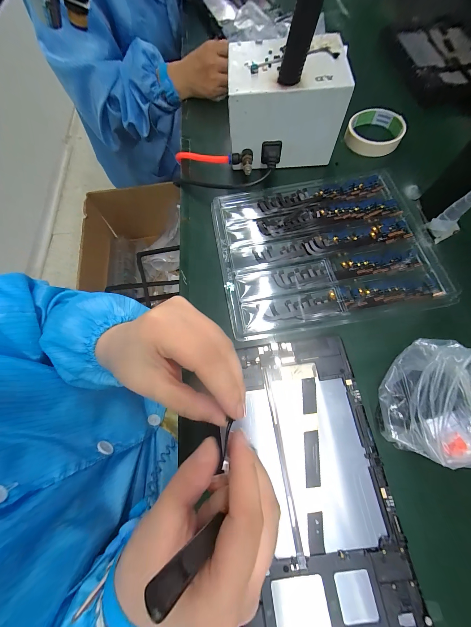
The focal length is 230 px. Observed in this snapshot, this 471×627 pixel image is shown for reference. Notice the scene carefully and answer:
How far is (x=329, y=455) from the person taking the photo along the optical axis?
0.725 feet

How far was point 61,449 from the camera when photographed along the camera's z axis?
0.221 meters

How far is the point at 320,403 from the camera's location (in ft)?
0.777

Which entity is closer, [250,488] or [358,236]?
[250,488]

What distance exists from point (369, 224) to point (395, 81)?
385 millimetres

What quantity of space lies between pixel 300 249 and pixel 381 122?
0.307m

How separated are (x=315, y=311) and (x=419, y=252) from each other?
0.167m

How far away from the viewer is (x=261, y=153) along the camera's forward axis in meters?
0.363

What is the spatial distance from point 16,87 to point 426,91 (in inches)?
37.22

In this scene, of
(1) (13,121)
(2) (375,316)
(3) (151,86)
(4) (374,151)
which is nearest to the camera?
(2) (375,316)

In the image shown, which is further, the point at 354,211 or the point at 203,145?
the point at 203,145

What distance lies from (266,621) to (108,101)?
0.771 metres

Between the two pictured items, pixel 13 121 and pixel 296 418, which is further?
pixel 13 121

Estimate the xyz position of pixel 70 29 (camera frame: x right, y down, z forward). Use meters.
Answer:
(-0.285, -0.490, 0.401)

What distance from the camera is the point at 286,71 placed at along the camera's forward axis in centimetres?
29.5

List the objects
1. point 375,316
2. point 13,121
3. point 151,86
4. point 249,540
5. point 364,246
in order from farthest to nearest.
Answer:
point 13,121 → point 151,86 → point 364,246 → point 375,316 → point 249,540

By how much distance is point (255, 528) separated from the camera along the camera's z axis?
109mm

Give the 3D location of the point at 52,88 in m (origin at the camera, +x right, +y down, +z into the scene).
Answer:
(-0.449, -0.551, 0.565)

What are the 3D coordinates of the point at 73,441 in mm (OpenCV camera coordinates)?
(-169, 133, 236)

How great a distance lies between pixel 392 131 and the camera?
1.318ft

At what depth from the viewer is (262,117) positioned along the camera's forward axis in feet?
1.037

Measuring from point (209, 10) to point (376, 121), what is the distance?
1.797ft

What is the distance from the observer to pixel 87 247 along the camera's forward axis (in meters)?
0.760
